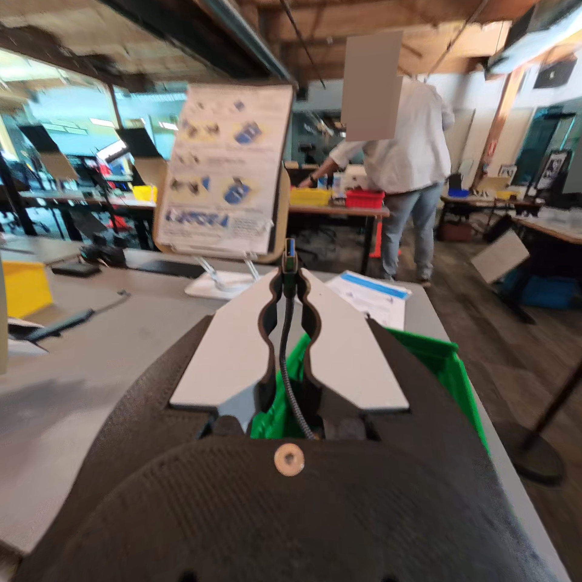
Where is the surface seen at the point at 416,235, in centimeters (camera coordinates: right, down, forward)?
(112.7, -49.9, 219.0)

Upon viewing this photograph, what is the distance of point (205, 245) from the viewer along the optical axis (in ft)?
1.923

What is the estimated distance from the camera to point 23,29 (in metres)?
4.485

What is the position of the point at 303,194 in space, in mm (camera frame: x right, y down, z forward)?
(99, -740, 1871)

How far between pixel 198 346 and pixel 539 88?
778.8cm

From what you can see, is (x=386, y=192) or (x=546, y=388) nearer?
(x=546, y=388)

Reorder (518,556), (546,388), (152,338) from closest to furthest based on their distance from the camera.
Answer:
(518,556), (152,338), (546,388)

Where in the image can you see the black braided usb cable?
(283, 347)

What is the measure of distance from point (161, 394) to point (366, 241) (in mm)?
2228

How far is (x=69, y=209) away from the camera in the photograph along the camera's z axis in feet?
7.929

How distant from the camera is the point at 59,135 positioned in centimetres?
496.7

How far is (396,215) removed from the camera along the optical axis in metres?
1.942

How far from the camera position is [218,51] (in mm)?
3823

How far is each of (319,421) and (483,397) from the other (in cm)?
138.3

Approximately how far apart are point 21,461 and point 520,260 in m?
2.814

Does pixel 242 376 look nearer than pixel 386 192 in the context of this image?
Yes

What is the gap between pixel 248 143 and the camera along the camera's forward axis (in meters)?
0.592

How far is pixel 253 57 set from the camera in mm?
4756
